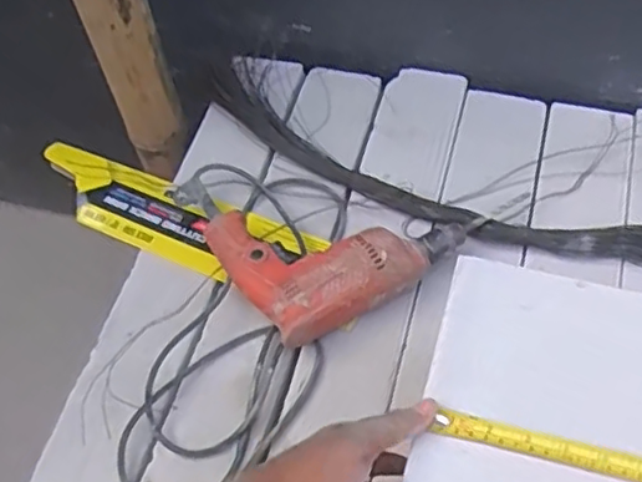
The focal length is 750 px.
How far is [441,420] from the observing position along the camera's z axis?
50.6 centimetres

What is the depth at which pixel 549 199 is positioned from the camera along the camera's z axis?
831 mm

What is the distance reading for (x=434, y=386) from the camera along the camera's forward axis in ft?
1.717

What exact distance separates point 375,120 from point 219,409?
1.257ft

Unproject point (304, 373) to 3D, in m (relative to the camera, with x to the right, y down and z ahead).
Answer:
(-0.016, 0.129, 0.744)

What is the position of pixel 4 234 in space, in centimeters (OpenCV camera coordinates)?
(-66.8, -1.4, 161.9)

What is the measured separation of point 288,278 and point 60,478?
276 millimetres

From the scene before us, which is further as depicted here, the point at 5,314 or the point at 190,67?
the point at 5,314

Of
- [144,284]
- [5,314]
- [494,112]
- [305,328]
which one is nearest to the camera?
[305,328]

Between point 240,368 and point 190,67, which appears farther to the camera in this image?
point 190,67

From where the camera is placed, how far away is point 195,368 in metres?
0.757

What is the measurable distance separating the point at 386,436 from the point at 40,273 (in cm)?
127.4

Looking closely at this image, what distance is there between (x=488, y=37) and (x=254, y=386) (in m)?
0.469

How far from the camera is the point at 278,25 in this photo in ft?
3.044

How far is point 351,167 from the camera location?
0.858 m

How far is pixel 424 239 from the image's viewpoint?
2.495 ft

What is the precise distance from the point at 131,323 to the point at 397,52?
444 mm

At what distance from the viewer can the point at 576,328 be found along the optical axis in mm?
529

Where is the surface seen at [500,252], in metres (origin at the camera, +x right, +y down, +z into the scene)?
(0.186, 0.011, 0.770)

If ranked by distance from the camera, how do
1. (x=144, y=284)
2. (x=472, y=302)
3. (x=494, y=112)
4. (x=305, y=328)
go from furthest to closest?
(x=494, y=112)
(x=144, y=284)
(x=305, y=328)
(x=472, y=302)

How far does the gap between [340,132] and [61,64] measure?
48.6 cm

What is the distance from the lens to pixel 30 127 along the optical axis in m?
1.262
